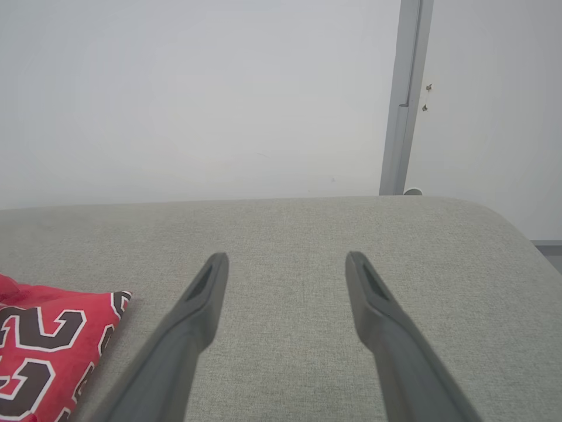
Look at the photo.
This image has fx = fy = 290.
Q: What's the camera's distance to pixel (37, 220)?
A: The depth is 50.3 cm.
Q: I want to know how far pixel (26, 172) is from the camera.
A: Depth: 66.8 cm.
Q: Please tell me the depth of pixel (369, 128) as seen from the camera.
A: Pixel (369, 128) sits about 62.6 cm away.
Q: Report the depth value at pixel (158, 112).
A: About 60.5 cm from the camera.
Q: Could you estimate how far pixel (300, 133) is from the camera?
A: It's 63.3 cm away.
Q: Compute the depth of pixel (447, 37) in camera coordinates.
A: 52.7 cm.
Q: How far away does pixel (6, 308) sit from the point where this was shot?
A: It's 24.1 cm away.
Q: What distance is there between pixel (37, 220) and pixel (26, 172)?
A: About 26.3 cm, straight-line.
